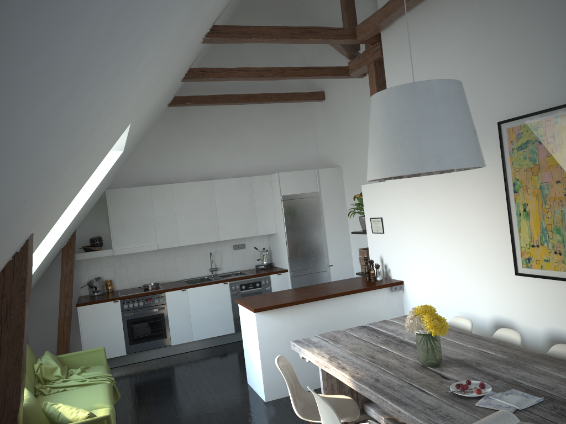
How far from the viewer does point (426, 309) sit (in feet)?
9.80

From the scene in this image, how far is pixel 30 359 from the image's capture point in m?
4.52

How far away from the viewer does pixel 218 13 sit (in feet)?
14.1

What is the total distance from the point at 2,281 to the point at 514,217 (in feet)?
11.1

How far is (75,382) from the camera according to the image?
4473mm

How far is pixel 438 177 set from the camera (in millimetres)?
4510

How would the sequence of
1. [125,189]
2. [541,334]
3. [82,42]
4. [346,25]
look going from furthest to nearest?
[125,189], [346,25], [541,334], [82,42]

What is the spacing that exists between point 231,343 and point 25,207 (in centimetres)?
551

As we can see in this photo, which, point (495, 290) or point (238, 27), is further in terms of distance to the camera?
point (238, 27)

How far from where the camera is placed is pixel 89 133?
2.07 meters

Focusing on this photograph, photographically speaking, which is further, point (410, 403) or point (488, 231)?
point (488, 231)

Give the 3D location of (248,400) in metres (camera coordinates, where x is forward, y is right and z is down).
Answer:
(4.82, -0.34, 1.85)

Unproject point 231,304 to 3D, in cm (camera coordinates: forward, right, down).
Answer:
(696, -73, 132)

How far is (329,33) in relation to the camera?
197 inches

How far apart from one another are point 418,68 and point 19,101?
421 cm

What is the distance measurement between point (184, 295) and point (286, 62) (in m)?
4.15

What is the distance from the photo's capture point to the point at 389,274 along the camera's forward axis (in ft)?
18.0

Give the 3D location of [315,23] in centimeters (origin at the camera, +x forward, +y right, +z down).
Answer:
(738, 49, -284)

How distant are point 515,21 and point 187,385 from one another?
470cm

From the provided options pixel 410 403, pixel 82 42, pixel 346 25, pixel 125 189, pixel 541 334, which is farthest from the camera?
pixel 125 189

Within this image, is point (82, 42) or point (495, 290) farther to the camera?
point (495, 290)

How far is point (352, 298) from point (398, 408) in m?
2.61

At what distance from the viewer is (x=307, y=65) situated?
27.2 ft
